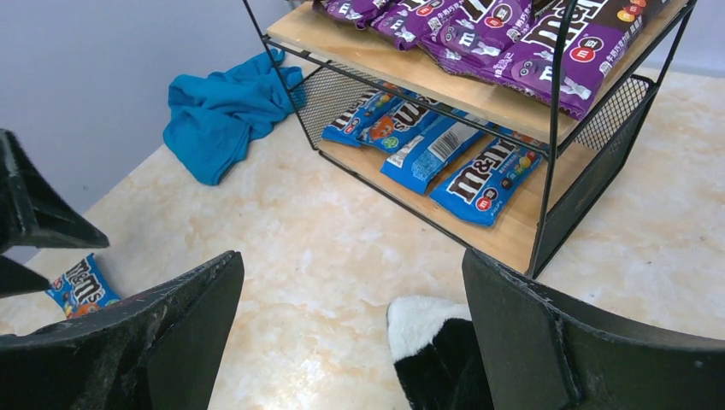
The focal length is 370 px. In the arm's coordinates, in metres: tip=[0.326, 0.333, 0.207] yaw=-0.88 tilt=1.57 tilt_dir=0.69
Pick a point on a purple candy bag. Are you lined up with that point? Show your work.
Purple candy bag: pixel (610, 21)
Going straight down, the gripper lands at: (415, 379)
Offset right in the picture ≈ 0.145 m
Offset up in the picture ≈ 0.124 m
Picture right, in the arm's axes = (cos(yaw), sin(yaw)) = (cos(-0.88), sin(-0.88)) = (0.637, -0.771)
Picture up, in the arm's axes = (-sin(yaw), cos(yaw)) = (0.771, 0.637)
Move = offset right * picture right + offset up * picture up = 0.145 * (0.637, -0.771) + 0.124 * (0.771, 0.637) = (0.188, -0.033) m
Target = tip + move = (0.326, 0.333) + (0.188, -0.033) = (0.514, 0.300) m
Distance to move = sqrt(0.188^2 + (-0.033)^2) = 0.191 m
Lined up (within 0.02 m)? 0.191 >= 0.02, so no
